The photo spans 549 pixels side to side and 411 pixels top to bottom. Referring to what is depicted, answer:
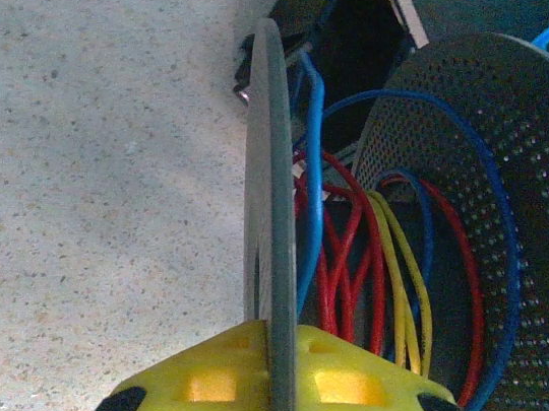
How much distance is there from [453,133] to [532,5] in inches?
21.32

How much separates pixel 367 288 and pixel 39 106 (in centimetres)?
21.1

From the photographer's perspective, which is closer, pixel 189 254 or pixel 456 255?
pixel 456 255

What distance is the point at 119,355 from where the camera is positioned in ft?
0.922

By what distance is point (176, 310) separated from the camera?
1.032ft

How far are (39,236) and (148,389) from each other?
8.17 inches

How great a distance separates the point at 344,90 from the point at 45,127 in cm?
26.5

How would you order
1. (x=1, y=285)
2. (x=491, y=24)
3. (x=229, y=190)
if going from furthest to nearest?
(x=491, y=24) > (x=229, y=190) > (x=1, y=285)

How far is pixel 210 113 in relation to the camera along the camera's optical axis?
322 mm

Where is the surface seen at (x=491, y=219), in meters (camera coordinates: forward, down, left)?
(0.119, 0.004, -0.066)

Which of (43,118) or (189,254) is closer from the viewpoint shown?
(43,118)

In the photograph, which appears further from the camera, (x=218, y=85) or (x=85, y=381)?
(x=218, y=85)

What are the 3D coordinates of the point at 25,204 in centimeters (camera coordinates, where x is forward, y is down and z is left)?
(22.7, -0.1, 14.4)

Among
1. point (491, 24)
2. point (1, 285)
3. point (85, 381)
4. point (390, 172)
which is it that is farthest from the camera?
point (491, 24)

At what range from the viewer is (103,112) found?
0.256m

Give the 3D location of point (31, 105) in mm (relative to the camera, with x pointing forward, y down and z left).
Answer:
(224, -57, 139)

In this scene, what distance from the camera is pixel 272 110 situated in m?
0.069

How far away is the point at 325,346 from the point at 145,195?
0.763 ft

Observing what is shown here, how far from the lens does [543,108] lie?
0.096m

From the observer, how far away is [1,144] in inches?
8.48

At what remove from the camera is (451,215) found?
13.6 centimetres

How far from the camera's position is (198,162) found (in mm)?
317

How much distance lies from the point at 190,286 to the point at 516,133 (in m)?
0.269
